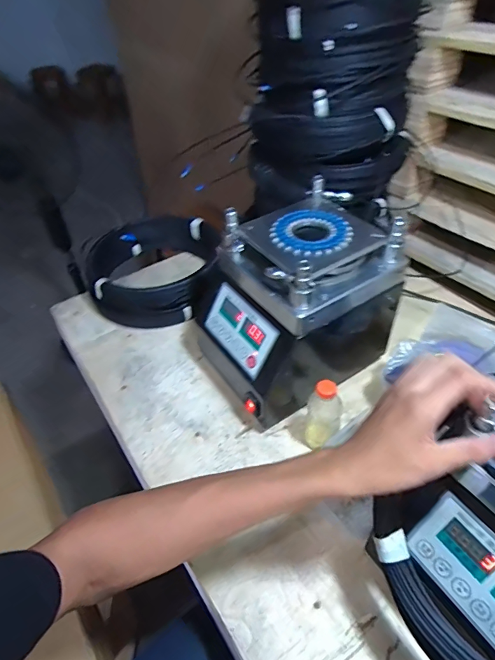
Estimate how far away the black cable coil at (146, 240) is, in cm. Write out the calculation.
Endpoints: (84, 259), (214, 259)
Physical size ~ 30.3 cm
Size in the image = 214 - 84 = 130 px
Focal length ~ 420 px
Distance = focal length * physical size / size in the image = 420 * 30.3 / 130 = 97.9 cm
